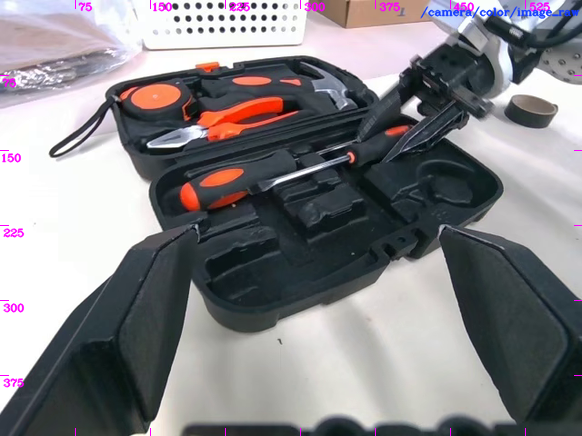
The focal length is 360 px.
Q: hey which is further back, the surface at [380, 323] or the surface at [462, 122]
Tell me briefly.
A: The surface at [462, 122] is more distant.
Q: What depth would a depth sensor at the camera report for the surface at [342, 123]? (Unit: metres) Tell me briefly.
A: 0.316 metres from the camera.
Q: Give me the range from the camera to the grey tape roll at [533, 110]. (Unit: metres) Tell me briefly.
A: 0.397 metres from the camera.
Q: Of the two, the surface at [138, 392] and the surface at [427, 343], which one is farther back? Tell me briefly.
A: The surface at [427, 343] is the more distant one.
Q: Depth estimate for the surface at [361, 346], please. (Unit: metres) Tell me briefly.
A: Maybe 0.198 metres.
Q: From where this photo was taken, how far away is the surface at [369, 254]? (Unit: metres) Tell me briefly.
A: Around 0.223 metres.
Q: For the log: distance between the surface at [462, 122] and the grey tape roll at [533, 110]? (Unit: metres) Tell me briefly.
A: Roughly 0.170 metres in a straight line.
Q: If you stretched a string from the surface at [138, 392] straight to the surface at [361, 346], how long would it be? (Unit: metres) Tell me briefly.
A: The distance is about 0.153 metres.
